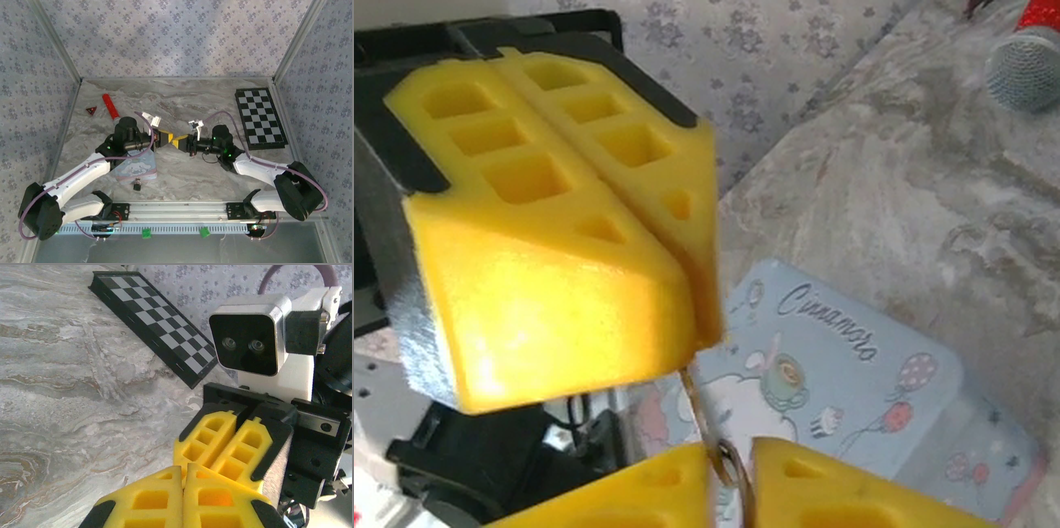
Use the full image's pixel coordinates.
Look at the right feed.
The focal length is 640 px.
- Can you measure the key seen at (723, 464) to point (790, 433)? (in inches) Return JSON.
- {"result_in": 7.7}
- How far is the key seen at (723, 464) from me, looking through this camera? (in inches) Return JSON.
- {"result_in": 3.5}
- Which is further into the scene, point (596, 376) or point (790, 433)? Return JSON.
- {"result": "point (790, 433)"}
